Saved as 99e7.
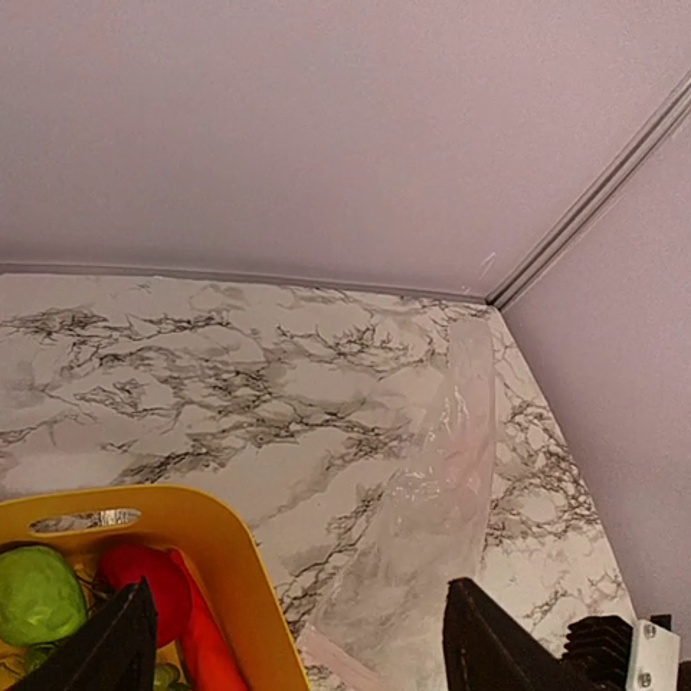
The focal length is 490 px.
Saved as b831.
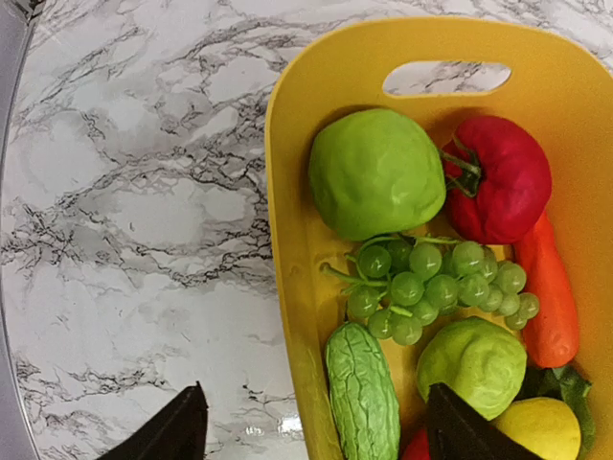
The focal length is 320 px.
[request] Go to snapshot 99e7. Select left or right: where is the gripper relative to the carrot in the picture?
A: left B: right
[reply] B
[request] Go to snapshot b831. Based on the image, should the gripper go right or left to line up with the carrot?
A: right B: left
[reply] A
